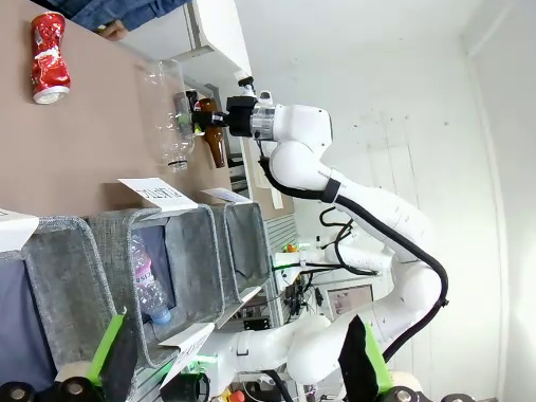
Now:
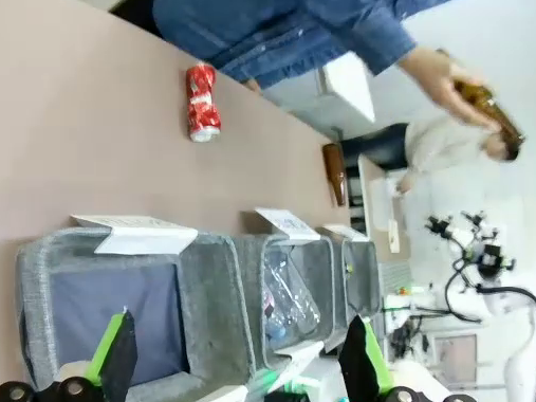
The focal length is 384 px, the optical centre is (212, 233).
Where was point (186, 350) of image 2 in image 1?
[54, 362]
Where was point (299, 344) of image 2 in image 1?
[188, 328]
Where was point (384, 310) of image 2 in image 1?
[273, 269]
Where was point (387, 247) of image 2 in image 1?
[270, 203]
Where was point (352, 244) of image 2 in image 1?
[235, 208]
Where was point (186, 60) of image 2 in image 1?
[31, 10]
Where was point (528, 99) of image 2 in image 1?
[412, 53]
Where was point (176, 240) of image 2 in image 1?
[12, 234]
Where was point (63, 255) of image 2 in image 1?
out of view
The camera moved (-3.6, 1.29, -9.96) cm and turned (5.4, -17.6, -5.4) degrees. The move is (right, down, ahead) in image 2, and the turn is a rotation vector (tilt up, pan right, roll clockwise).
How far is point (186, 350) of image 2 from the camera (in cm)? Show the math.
Same point in image 1: (54, 362)
Lens distortion: too large to triangulate
Depth: about 56.4 cm
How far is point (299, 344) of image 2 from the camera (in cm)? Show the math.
Same point in image 1: (188, 328)
Lens distortion: too large to triangulate
Depth: about 72.4 cm
